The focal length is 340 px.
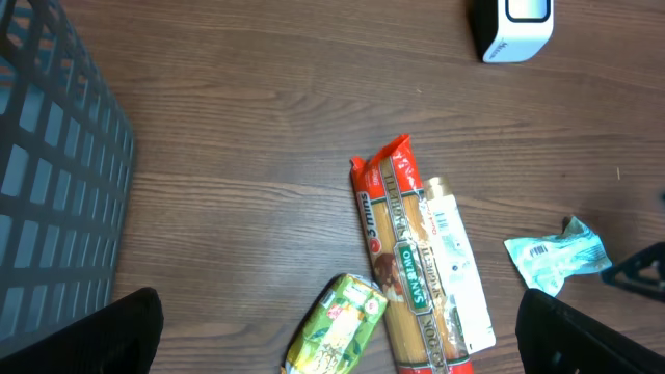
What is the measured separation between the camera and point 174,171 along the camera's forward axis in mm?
396

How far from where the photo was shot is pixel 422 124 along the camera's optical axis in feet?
1.536

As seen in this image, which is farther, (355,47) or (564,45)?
(564,45)

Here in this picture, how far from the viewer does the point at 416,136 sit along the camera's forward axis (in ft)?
1.516

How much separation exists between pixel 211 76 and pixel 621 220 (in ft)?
2.007

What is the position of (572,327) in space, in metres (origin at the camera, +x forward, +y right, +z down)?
(0.070, 0.050, 0.029)

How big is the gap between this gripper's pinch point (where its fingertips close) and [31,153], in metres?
0.197

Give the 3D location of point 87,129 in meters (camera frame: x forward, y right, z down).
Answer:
(0.254, -0.186, -0.044)

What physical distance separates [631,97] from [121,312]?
28.98 inches

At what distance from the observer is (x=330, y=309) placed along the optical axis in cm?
35.9

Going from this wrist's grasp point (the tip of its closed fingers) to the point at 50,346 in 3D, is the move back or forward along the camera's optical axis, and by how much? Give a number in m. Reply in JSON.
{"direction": "back", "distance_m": 0.031}

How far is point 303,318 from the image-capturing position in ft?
1.257

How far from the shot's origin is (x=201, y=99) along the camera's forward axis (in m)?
0.422

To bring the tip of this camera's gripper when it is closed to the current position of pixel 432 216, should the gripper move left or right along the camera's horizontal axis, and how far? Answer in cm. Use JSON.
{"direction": "right", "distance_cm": 11.4}

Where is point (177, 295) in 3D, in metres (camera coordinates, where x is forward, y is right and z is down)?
(0.366, -0.170, 0.118)

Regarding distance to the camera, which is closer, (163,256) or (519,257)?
(163,256)

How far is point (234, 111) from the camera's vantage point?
0.426 metres

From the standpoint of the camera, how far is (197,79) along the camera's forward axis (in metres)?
0.428

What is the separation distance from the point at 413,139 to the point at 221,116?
25.2 centimetres

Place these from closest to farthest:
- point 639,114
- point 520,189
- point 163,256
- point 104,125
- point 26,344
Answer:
point 26,344 → point 104,125 → point 163,256 → point 520,189 → point 639,114

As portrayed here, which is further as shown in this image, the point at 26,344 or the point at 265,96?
the point at 265,96

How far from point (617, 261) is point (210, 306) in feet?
1.792

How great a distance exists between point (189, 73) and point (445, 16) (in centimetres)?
38.8

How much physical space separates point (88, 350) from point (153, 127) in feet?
1.273

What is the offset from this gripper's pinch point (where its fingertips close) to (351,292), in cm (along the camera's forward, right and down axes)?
(26.7, 2.1, 7.9)

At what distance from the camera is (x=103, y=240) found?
11.73 inches

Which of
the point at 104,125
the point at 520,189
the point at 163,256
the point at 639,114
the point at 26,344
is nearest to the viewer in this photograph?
the point at 26,344
